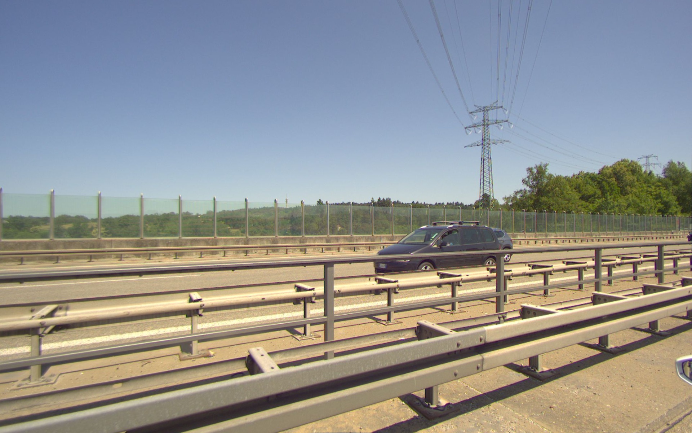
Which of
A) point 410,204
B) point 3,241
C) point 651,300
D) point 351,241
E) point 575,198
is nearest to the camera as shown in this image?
point 651,300

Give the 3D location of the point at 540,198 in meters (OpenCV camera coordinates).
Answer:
(40.75, -4.22, 75.60)

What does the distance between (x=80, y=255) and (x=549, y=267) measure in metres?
21.7

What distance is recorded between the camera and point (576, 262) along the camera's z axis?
7.81 m

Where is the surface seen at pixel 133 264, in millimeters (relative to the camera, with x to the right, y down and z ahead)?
(-9705, 1977, 16022)

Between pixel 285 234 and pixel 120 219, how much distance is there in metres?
9.71

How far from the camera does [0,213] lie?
57.6 feet

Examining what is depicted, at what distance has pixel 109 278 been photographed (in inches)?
438

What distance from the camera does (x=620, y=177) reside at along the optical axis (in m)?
77.5

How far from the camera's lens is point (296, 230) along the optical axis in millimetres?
25411

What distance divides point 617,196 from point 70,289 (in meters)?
82.6

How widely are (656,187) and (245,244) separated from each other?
78.7 meters

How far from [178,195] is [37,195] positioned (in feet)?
21.3

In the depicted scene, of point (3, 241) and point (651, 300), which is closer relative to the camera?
point (651, 300)

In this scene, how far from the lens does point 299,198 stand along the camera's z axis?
25643mm

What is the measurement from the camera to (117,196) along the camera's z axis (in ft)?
64.7

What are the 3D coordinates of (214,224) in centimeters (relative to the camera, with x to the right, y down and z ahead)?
(-845, 31, 2234)

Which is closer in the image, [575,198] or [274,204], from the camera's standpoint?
[274,204]

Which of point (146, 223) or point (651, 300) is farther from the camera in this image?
point (146, 223)

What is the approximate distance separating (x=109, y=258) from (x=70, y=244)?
7.44ft

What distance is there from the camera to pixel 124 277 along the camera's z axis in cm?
1118

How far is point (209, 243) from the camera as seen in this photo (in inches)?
826

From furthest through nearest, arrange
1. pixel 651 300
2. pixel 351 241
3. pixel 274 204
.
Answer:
pixel 351 241, pixel 274 204, pixel 651 300
